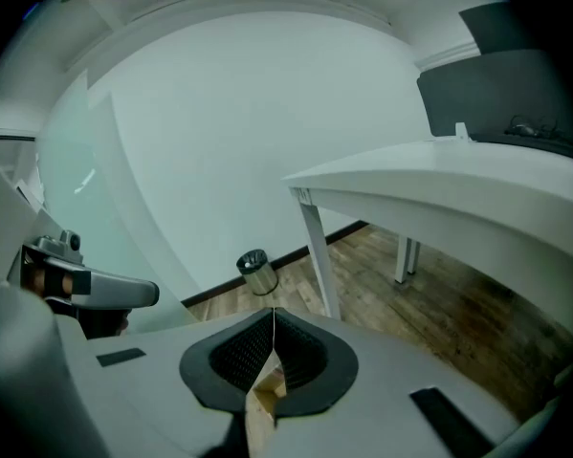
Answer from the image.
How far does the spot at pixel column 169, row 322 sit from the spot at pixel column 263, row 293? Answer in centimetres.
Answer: 83.0
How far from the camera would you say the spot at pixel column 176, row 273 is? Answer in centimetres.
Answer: 104.9
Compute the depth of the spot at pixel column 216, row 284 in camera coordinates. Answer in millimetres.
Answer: 1186
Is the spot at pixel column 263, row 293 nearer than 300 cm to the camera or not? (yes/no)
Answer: Yes.
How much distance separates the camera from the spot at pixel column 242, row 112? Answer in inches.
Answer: 33.9
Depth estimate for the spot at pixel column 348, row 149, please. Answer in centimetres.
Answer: 115.0
